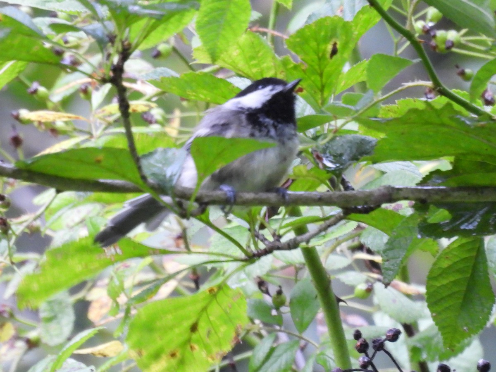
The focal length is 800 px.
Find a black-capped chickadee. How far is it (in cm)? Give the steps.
Location: (242, 172)
Endpoints: (102, 245), (298, 82)
Span in pixels = √((298 - 102)² + (245 - 82)²) = 255 px
True span ≈ 14.2 cm
Depth = focal length · true span / span in pixels = 800 · 14.2 / 255 = 44.5 cm
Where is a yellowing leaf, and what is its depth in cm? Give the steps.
Location: (51, 116)
Endpoints: (22, 115), (87, 119)
Span in pixels = √((87 - 22)² + (119 - 115)²) = 65 px
True span ≈ 3.7 cm
Depth = focal length · true span / span in pixels = 800 · 3.7 / 65 = 45.5 cm
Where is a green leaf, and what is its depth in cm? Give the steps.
Location: (74, 268)
Endpoints: (17, 292), (166, 250)
Span in pixels = √((166 - 17)² + (292 - 250)²) = 155 px
True span ≈ 6.1 cm
Depth = focal length · true span / span in pixels = 800 · 6.1 / 155 = 31.5 cm
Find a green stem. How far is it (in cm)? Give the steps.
Location: (326, 300)
Endpoints: (296, 208), (349, 368)
Span in pixels = √((349 - 296)² + (368 - 208)²) = 169 px
True span ≈ 8.1 cm
Depth = focal length · true span / span in pixels = 800 · 8.1 / 169 = 38.3 cm
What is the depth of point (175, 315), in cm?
35.1
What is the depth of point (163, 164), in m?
0.293
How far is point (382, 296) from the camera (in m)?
0.448
